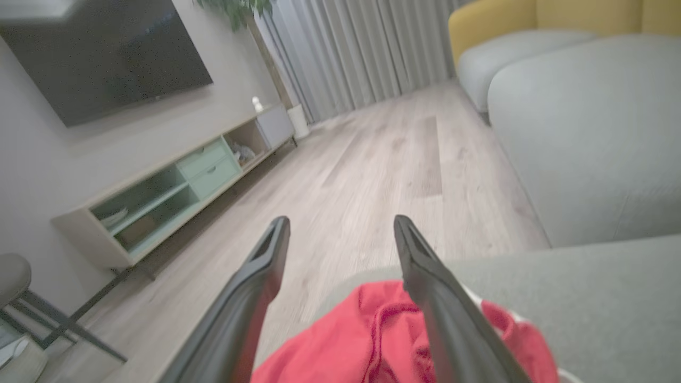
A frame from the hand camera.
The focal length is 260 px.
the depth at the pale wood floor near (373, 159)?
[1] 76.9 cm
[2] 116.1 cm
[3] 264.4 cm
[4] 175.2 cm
[4] 175.2 cm
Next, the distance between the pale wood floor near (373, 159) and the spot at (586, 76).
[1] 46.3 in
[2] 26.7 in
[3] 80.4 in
[1] 46.3 in
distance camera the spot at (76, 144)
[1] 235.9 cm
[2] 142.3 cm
[2] 142.3 cm
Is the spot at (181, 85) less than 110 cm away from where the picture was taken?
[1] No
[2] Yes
[1] No
